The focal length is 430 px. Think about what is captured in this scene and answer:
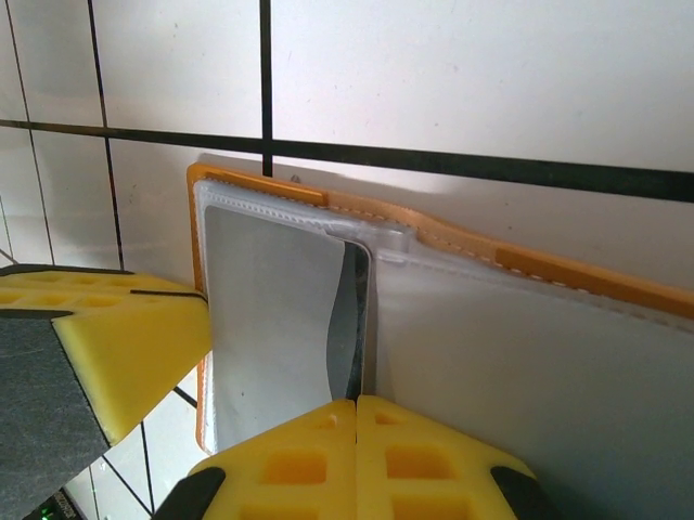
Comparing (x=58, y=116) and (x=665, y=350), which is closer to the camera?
(x=665, y=350)

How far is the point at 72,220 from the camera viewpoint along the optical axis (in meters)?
0.22

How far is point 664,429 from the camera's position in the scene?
0.06 m

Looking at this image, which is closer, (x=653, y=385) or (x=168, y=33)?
(x=653, y=385)

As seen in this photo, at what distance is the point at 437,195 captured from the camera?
0.08m

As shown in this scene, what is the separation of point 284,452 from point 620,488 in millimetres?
54

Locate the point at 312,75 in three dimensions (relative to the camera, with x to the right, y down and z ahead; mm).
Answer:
(-7, -42, 94)

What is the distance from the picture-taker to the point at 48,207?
23.8 cm

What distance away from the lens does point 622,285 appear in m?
0.06

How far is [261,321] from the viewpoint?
0.12m

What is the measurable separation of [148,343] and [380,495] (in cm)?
8.2

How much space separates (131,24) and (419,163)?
0.12 meters

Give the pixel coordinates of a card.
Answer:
[349,314]

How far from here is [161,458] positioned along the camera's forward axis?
0.20 m

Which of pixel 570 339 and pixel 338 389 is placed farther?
pixel 338 389

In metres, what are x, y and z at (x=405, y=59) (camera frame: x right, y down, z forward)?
(0.011, -0.038, 0.079)

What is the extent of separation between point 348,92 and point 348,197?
0.85 inches

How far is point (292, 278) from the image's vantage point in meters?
0.10
